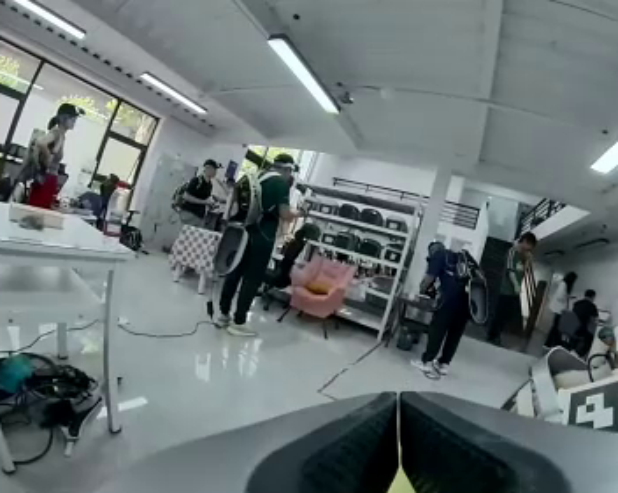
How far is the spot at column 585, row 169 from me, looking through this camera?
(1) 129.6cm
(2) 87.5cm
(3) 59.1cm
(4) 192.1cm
(4)
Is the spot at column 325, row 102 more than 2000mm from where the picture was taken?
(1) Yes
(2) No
(1)
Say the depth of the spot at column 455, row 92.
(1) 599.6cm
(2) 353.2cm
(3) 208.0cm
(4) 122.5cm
(3)
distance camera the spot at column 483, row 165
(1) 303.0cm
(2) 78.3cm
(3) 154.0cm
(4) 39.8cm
(1)
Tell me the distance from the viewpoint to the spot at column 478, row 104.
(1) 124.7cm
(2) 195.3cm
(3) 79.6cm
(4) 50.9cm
(2)
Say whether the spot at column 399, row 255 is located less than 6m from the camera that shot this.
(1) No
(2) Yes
(2)
